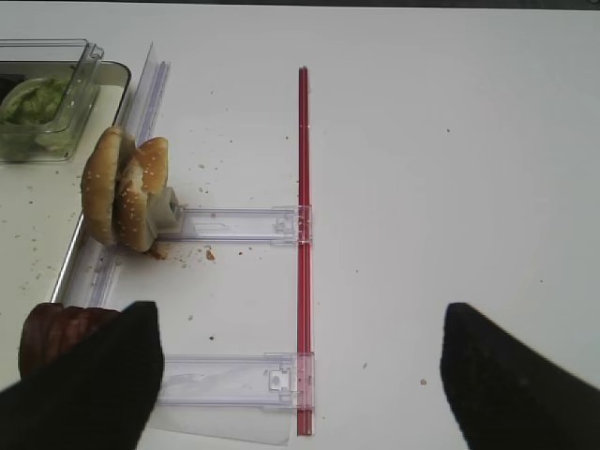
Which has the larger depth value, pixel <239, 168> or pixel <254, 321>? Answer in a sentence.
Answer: Comparing pixel <254, 321> and pixel <239, 168>, the more distant object is pixel <239, 168>.
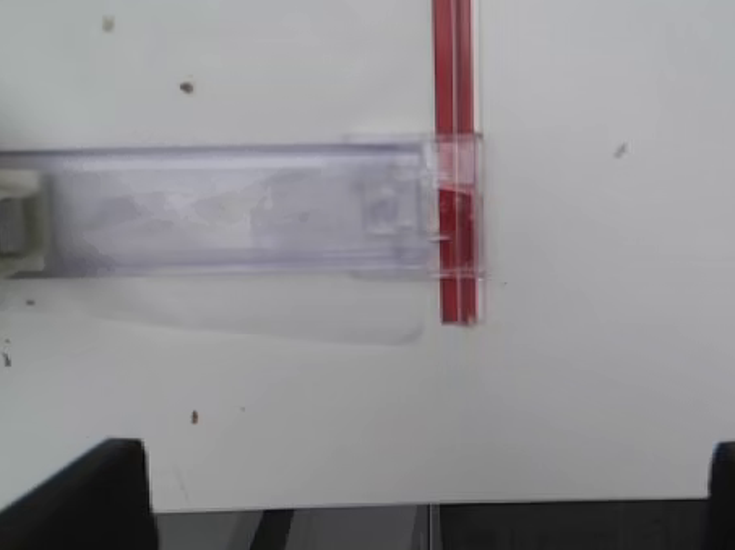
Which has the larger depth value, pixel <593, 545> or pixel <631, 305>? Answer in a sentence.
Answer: Comparing pixel <631, 305> and pixel <593, 545>, the more distant object is pixel <593, 545>.
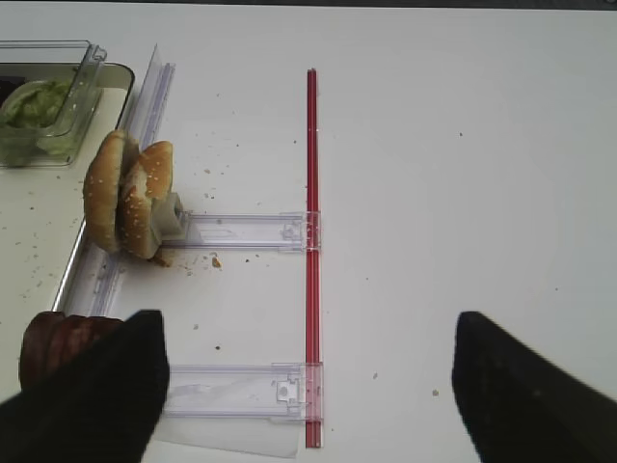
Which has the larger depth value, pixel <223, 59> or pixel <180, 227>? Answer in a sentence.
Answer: Comparing pixel <180, 227> and pixel <223, 59>, the more distant object is pixel <223, 59>.
